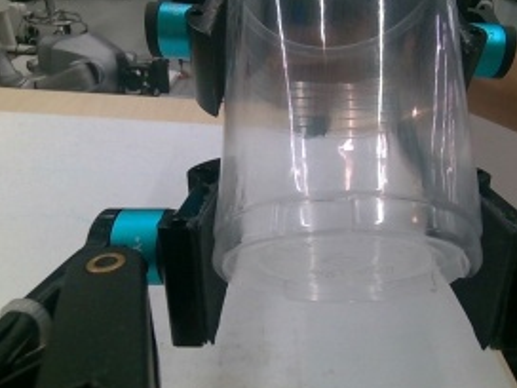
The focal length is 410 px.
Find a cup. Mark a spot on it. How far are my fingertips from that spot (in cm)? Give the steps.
Where the fingertips would meet: pixel (331, 213), depth ≈ 11.4 cm
Cup: pixel (341, 149), depth ≈ 8.0 cm
Ahead = object depth − fingertip depth = 8.0 − 11.4 = -3.4 cm
Right of the fingertips ≈ -0.1 cm
Down from the fingertips ≈ -1.5 cm
Total distance = √(ahead² + right² + down²) = √((-3.4)² + (-0.1)² + (-1.5)²) = 3.7 cm
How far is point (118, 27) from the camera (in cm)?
290.4
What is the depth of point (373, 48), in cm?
8.4
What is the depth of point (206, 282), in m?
0.089
